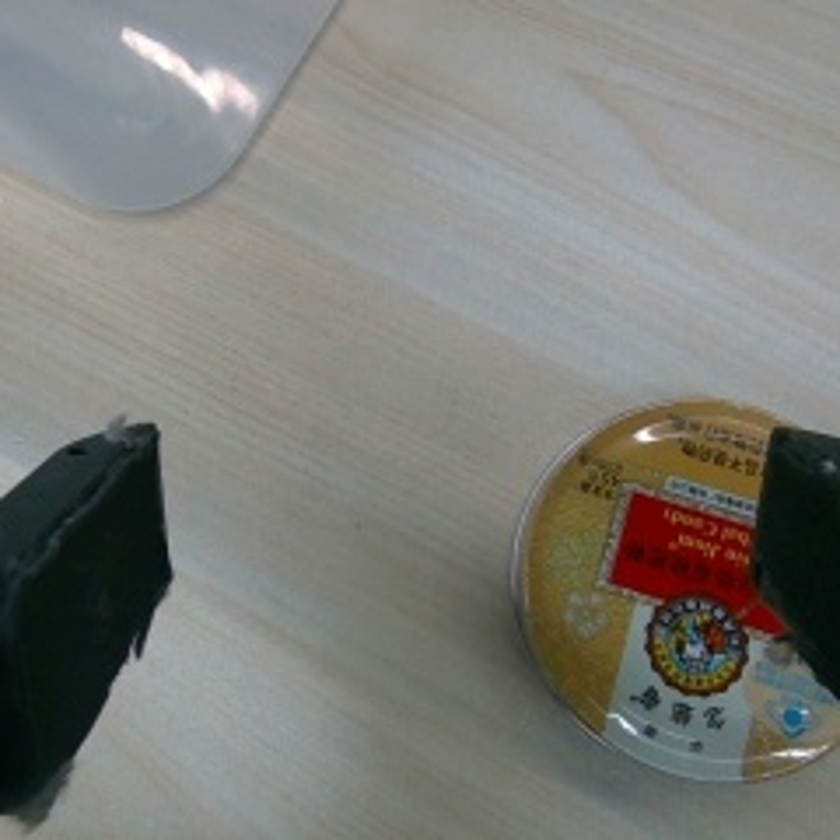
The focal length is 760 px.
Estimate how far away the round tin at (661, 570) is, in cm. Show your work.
True span ≈ 6.7 cm
Edge pixels: (623, 418), (714, 778)
Span in pixels = sqrt((714 - 623)^2 + (778 - 418)^2) = 371 px
Distance from the camera = focal length * true span / span in pixels = 760 * 6.7 / 371 = 13.7 cm
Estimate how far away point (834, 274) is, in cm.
17.6
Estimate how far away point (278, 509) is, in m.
0.171
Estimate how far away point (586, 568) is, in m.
0.142
